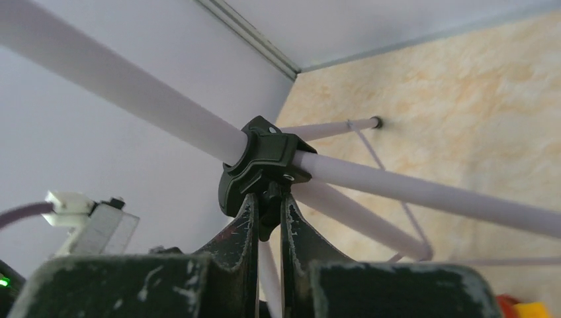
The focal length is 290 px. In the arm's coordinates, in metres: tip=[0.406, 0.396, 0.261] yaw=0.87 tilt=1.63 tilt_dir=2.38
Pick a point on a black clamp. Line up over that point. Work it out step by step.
Black clamp: pixel (263, 175)
Where the gripper would land: (273, 200)
Gap right in the picture ≈ 0.009 m, ignoring height (the point only appears left of the landing spot because of the viewpoint)
Gap up in the picture ≈ 0.001 m
Picture right, in the arm's axes = (cos(yaw), sin(yaw)) = (cos(0.87), sin(0.87)) = (0.645, 0.764)
Picture up, in the arm's axes = (-sin(yaw), cos(yaw)) = (-0.764, 0.645)
Move = gap right * picture right + gap up * picture up = 0.009 * (0.645, 0.764) + 0.001 * (-0.764, 0.645) = (0.005, 0.008) m
Goal = tip + move = (0.406, 0.396) + (0.005, 0.008) = (0.411, 0.404) m
Length of the move = sqrt(0.005^2 + 0.008^2) = 0.009 m
Lined up before moving (within 0.02 m)? 0.009 < 0.02, so yes
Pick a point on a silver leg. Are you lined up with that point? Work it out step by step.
Silver leg: pixel (314, 193)
Where the gripper would land: (273, 200)
Gap right in the picture ≈ 0.011 m
Gap up in the picture ≈ 0.010 m
Picture right, in the arm's axes = (cos(yaw), sin(yaw)) = (cos(0.87), sin(0.87)) = (0.645, 0.764)
Picture up, in the arm's axes = (-sin(yaw), cos(yaw)) = (-0.764, 0.645)
Move = gap right * picture right + gap up * picture up = 0.011 * (0.645, 0.764) + 0.010 * (-0.764, 0.645) = (-0.001, 0.015) m
Goal = tip + move = (0.406, 0.396) + (-0.001, 0.015) = (0.405, 0.411) m
Length of the move = sqrt((-0.001)^2 + 0.015^2) = 0.015 m
Lined up (within 0.02 m)? 0.015 < 0.02, so yes
